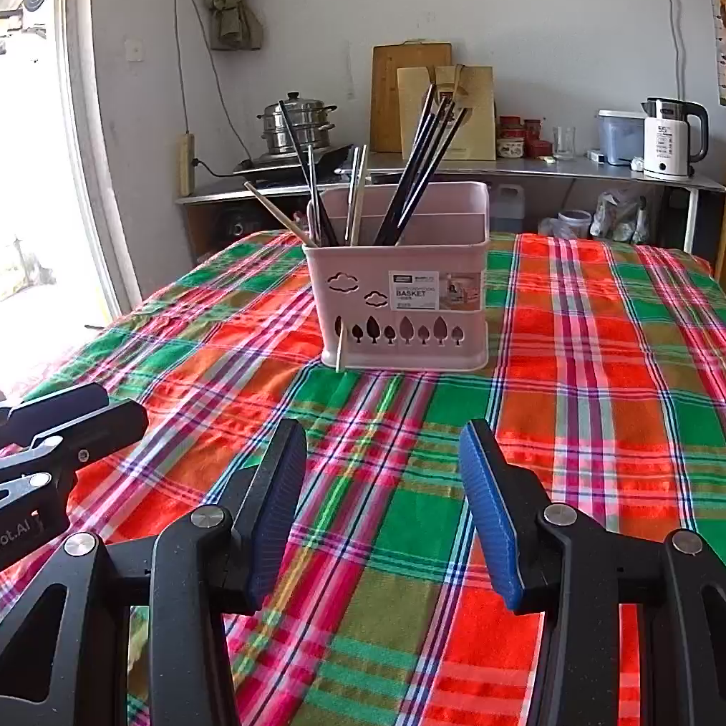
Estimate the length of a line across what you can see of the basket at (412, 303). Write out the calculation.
True span ≈ 13.8 cm
Edge pixels: (311, 276), (485, 276)
Apparent span = 485 - 311 = 174 px
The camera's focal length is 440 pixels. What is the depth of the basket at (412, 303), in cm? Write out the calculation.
Depth = focal length · true span / apparent span = 440 · 13.8 / 174 = 34.9 cm
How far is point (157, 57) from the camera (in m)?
1.229
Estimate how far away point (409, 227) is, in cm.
36.4
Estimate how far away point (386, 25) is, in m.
1.443
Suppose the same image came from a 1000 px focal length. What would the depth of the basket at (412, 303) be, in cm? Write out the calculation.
Depth = focal length · true span / apparent span = 1000 · 13.8 / 174 = 79.3 cm
